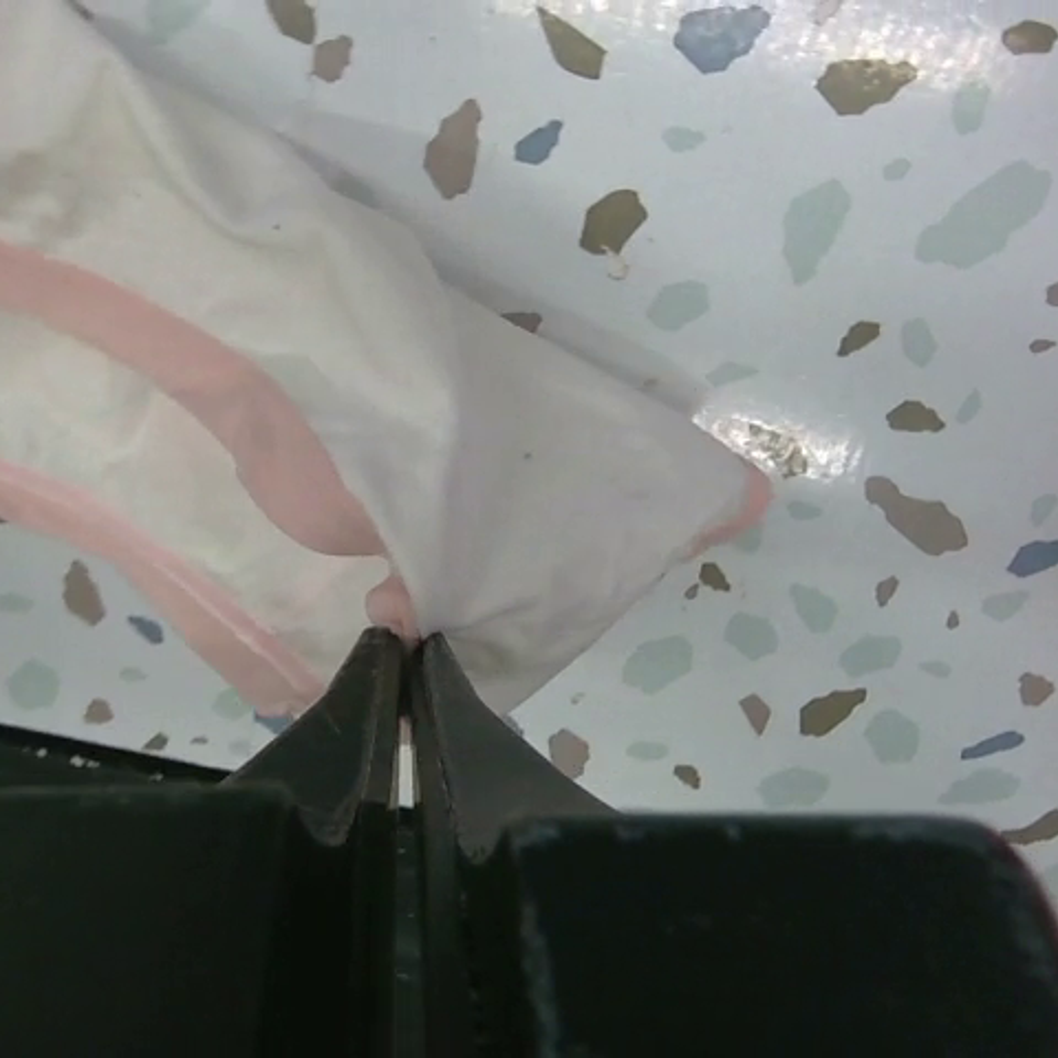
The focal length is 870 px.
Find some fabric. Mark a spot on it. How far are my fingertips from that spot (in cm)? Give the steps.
Where the fingertips would meet: at (406, 647), depth ≈ 14.9 cm
Fabric: at (7, 276), depth ≈ 21.2 cm
Ahead = object depth − fingertip depth = 21.2 − 14.9 = 6.3 cm
Right of the fingertips ≈ -9.9 cm
Down from the fingertips ≈ -8.3 cm
Straight-line distance = √(ahead² + right² + down²) = √(6.3² + (-9.9)² + (-8.3)²) = 14.4 cm
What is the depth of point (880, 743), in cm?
24.4
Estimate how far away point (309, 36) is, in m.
0.19
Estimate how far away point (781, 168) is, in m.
0.19
